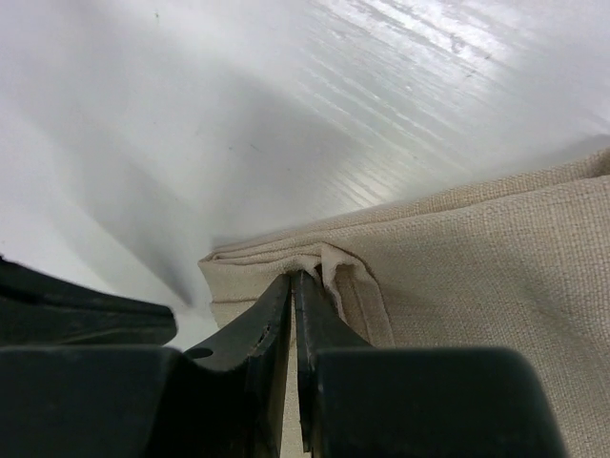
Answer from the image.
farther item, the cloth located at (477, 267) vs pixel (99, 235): pixel (99, 235)
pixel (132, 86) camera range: 6.9 inches
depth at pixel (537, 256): 4.0 inches
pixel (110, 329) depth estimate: 6.2 inches
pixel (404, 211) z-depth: 4.7 inches
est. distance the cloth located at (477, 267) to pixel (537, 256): 0.6 inches
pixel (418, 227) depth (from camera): 4.6 inches
